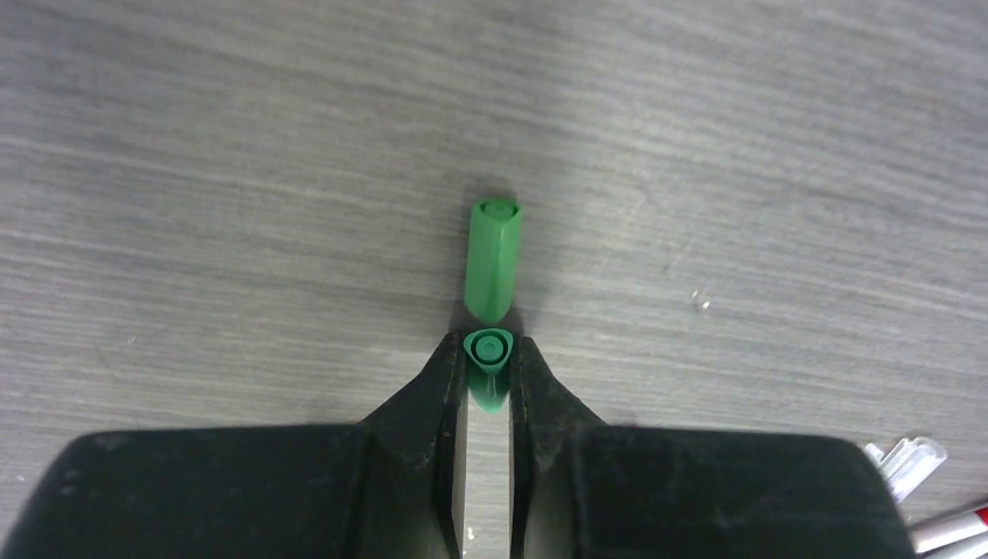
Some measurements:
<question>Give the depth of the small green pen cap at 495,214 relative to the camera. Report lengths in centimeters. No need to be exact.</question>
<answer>12 cm.</answer>
